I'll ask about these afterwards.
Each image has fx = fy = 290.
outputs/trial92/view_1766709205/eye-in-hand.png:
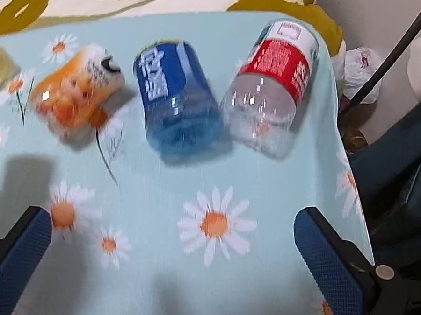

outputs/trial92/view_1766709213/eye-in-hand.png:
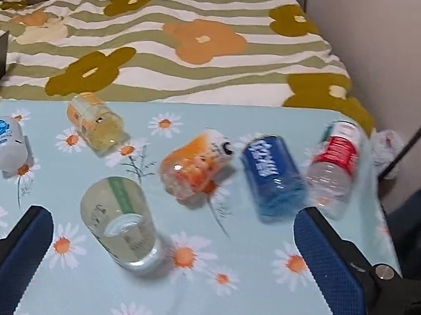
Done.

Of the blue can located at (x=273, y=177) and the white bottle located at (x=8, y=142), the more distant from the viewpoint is the white bottle.
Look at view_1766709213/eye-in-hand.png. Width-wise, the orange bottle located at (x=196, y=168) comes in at 5.5 centimeters.
